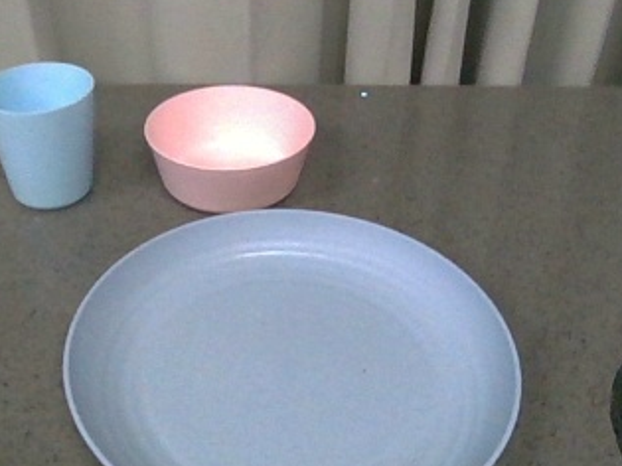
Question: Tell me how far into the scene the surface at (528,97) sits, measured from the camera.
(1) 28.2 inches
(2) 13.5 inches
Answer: 1

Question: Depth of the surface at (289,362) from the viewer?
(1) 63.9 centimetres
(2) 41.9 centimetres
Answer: 2

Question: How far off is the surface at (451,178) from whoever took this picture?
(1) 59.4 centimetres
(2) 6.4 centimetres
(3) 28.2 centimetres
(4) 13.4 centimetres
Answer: 1

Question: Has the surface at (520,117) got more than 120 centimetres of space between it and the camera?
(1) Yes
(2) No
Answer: 2

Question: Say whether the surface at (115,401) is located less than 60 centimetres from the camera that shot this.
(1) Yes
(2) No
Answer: 1

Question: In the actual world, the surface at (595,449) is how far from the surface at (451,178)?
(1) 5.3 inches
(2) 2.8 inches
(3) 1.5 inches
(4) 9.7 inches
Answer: 4

